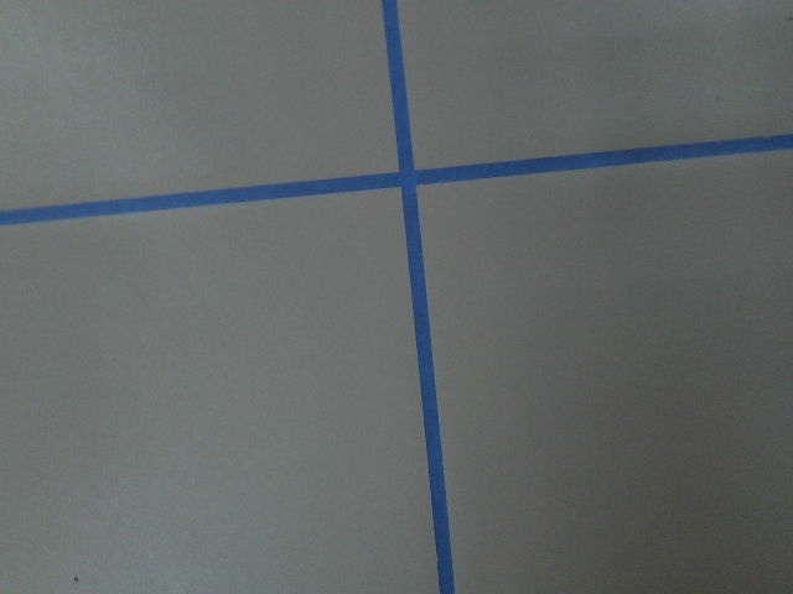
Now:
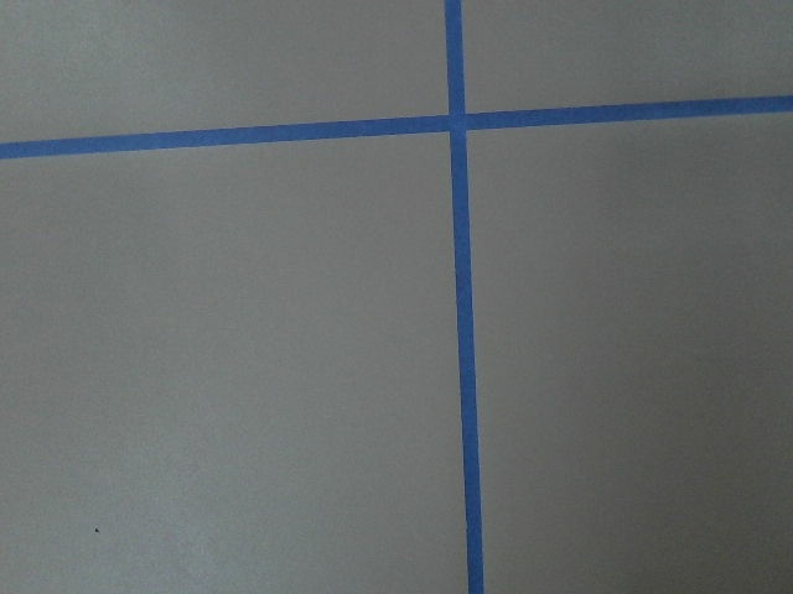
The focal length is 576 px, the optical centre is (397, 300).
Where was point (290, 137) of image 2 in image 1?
[253, 198]
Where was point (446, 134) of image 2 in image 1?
[398, 189]
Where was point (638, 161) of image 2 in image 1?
[575, 207]
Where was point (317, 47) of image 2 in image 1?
[275, 115]
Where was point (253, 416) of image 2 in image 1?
[226, 463]
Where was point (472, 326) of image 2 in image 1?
[431, 366]
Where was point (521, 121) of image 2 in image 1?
[465, 175]
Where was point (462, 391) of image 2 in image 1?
[425, 429]
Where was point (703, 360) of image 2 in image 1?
[648, 388]
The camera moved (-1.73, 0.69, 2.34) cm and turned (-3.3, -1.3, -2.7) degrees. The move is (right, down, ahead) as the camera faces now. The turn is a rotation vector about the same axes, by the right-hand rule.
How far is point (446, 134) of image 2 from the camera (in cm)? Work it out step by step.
Same point in image 1: (398, 189)
Lens distortion: small
Corrected for the turn = (398, 189) rotated by (3.3, 1.3, 2.7) degrees = (417, 155)
Disparity in x = 417 - 446 = -29 px
Pixels from centre = 417 - 397 = 20 px
Depth = (focal length * move right - pixels from centre * move ahead) / disparity = (576 * (-1.73) - 20 * 2.34) / (-29) = (-996.48 - 46.8) / (-29) = -1043.28 / (-29) = 36.0 cm
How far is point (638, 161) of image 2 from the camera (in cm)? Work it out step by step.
Same point in image 1: (575, 207)
Lens distortion: small
Corrected for the turn = (575, 207) rotated by (3.3, 1.3, 2.7) degrees = (596, 181)
Disparity in x = 596 - 638 = -42 px
Pixels from centre = 596 - 397 = 199 px
Depth = (focal length * move right - pixels from centre * move ahead) / disparity = (576 * (-1.73) - 199 * 2.34) / (-42) = (-996.48 - 465.66) / (-42) = -1462.14 / (-42) = 34.8 cm
